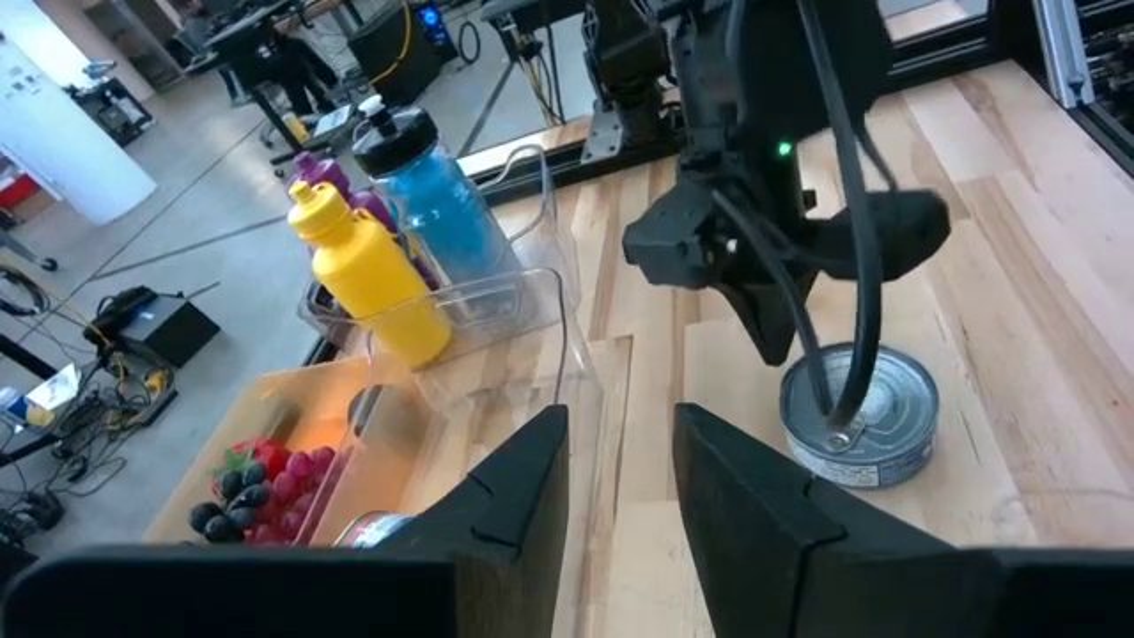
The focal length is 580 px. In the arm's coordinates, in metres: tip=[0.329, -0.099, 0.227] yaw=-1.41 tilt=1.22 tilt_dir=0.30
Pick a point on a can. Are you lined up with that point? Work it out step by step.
Can: pixel (869, 454)
Going straight down, the gripper lands: below the picture
Error right in the picture ≈ 0.076 m
Error up in the picture ≈ 0.113 m
Picture right, in the arm's axes = (cos(yaw), sin(yaw)) = (cos(-1.41), sin(-1.41)) = (0.160, -0.987)
Picture up, in the arm's axes = (-sin(yaw), cos(yaw)) = (0.987, 0.160)
Move = error right * picture right + error up * picture up = 0.076 * (0.160, -0.987) + 0.113 * (0.987, 0.160) = (0.124, -0.057) m
Goal = tip + move = (0.329, -0.099) + (0.124, -0.057) = (0.453, -0.156) m
Length of the move = sqrt(0.124^2 + (-0.057)^2) = 0.136 m
Lined up (within 0.02 m)? 0.136 >= 0.02, so no
